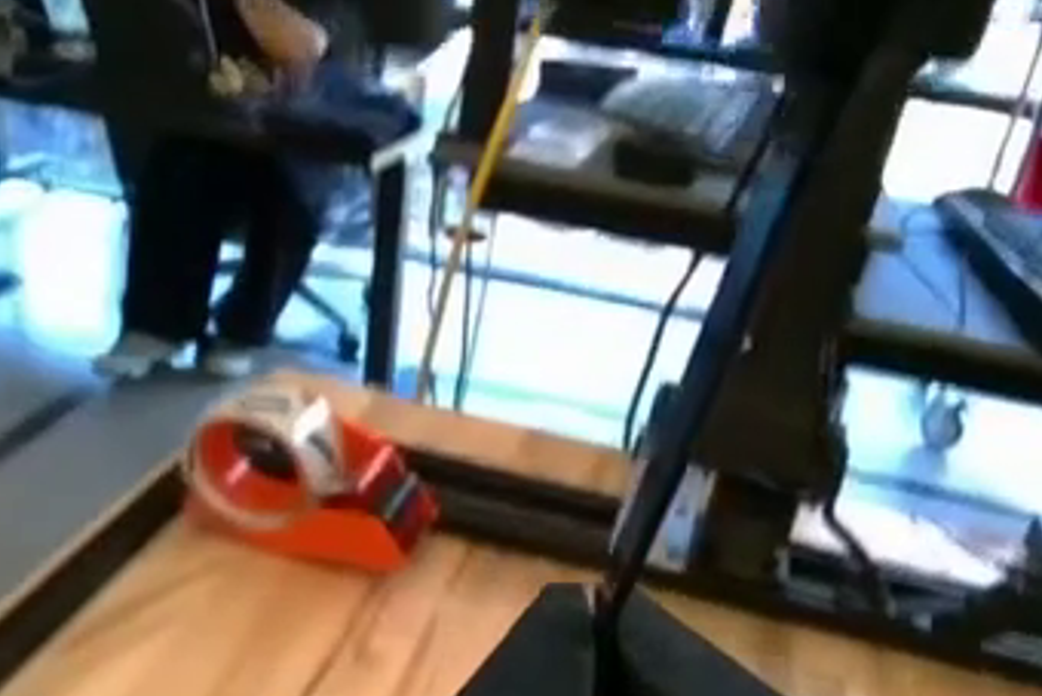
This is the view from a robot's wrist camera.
Hey, can you tell me if the orange tape dispenser at pixel (301, 482) is wider than 4 centimetres? -> yes
For horizontal centring in the photo, must the orange tape dispenser at pixel (301, 482) travel left or right? -> right
